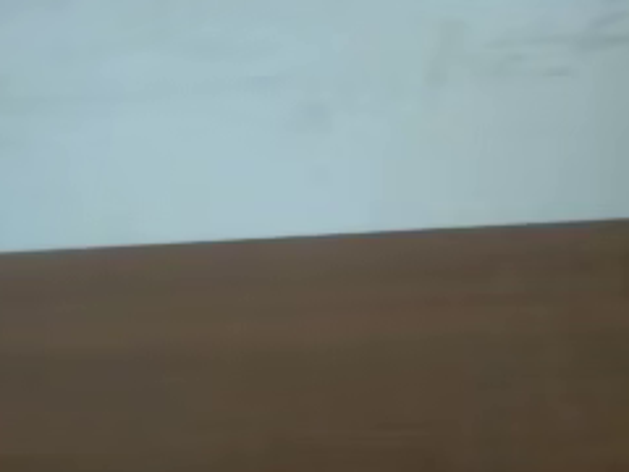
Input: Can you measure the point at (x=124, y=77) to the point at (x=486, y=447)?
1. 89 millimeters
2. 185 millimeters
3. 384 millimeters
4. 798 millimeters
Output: 3
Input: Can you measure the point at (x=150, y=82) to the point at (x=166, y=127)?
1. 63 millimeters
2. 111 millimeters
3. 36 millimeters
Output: 3
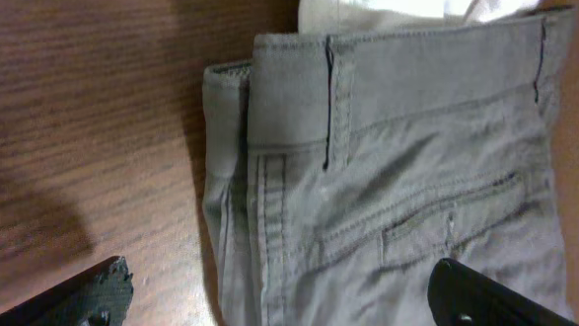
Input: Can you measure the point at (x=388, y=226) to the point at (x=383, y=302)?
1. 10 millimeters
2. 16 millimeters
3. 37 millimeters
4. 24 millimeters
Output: 3
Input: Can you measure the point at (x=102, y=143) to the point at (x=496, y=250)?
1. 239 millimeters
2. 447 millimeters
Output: 1
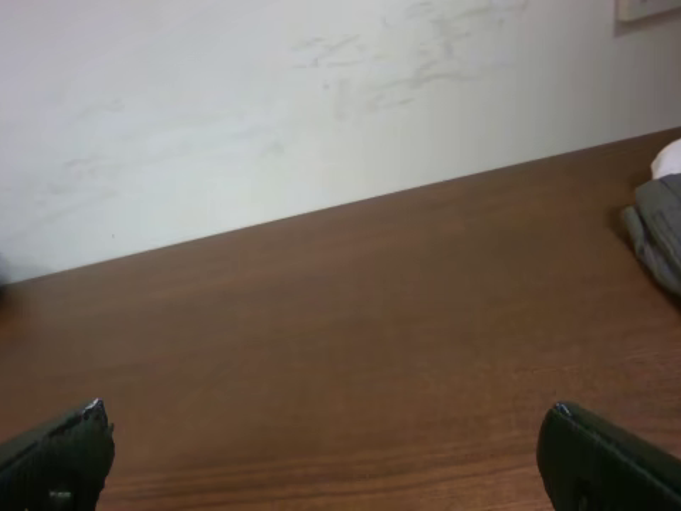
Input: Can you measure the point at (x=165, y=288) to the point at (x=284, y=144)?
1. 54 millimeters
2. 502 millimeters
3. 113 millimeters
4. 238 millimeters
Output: 4
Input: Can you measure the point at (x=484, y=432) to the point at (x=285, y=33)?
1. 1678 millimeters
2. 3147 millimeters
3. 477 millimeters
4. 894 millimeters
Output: 3
